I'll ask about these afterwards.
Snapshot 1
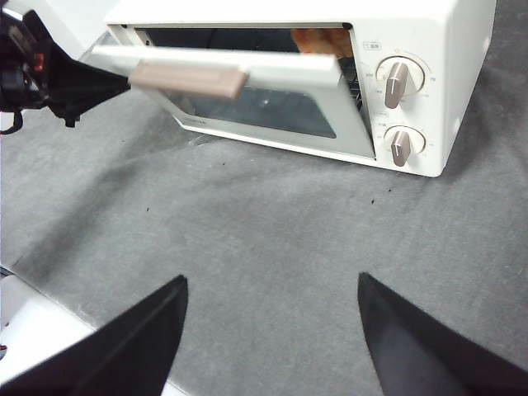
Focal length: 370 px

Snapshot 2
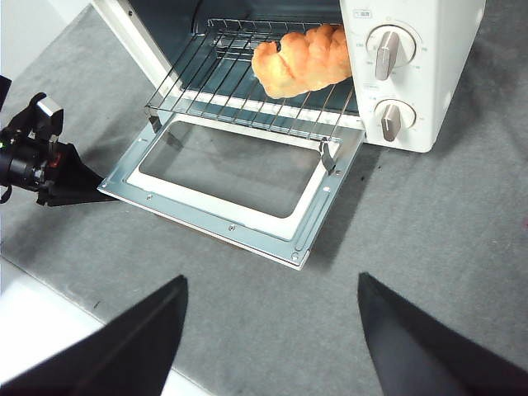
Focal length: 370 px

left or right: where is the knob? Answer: Right.
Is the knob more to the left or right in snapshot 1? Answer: Right.
